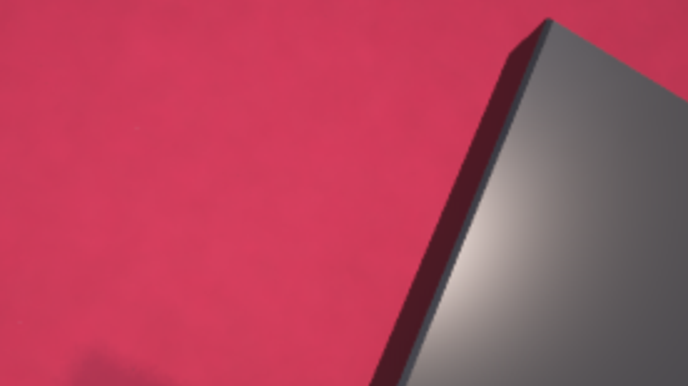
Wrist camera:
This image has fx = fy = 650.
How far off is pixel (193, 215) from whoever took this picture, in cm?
I'd estimate 93 cm.
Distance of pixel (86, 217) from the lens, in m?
The camera is 0.87 m from pixel (86, 217).
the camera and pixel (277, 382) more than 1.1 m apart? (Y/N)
N
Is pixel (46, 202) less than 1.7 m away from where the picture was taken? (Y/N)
Y
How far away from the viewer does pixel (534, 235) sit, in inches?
The depth is 10 in.
